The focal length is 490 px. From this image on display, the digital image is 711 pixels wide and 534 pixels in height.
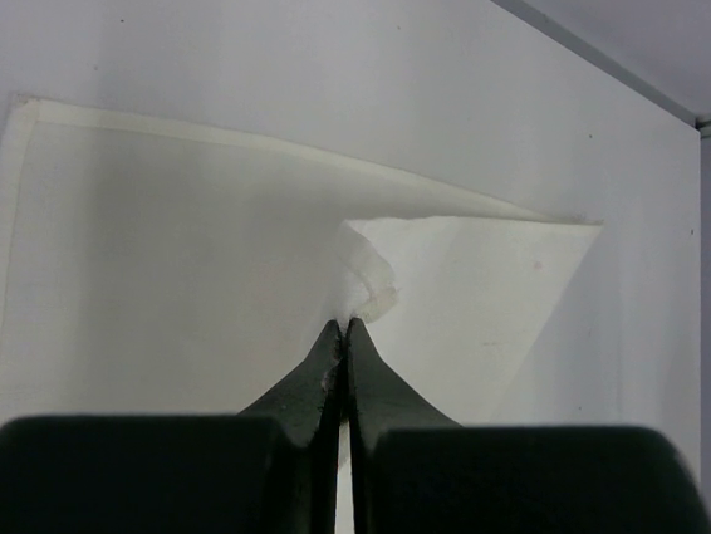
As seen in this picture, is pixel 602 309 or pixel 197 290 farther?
pixel 602 309

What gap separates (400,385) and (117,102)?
0.697 ft

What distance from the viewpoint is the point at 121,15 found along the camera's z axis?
236mm

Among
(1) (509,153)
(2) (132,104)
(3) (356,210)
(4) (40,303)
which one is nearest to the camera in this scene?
(4) (40,303)

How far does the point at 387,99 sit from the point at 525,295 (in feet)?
0.68

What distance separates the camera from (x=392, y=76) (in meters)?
0.34

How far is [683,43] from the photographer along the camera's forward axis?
510mm

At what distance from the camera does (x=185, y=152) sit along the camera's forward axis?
253 mm

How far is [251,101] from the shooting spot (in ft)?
0.91

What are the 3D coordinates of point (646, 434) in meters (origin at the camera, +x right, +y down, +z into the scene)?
(0.021, 0.012, 0.035)

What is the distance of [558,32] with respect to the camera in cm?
47.5

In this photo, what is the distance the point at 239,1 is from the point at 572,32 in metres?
0.37

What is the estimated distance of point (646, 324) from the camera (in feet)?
1.85

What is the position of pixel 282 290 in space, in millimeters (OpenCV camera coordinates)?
(-43, 14, 286)

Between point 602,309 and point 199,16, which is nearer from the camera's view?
point 199,16

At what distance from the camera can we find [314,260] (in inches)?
11.77

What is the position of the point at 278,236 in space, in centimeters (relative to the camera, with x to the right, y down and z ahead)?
(-4.5, -1.7, 28.4)

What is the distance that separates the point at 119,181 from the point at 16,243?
5.2 cm

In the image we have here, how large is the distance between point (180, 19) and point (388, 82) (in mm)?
142

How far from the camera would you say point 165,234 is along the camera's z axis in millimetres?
246

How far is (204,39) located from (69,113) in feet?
0.27

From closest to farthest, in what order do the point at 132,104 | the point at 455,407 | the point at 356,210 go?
the point at 132,104, the point at 356,210, the point at 455,407

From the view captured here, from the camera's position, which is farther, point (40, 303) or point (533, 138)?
point (533, 138)
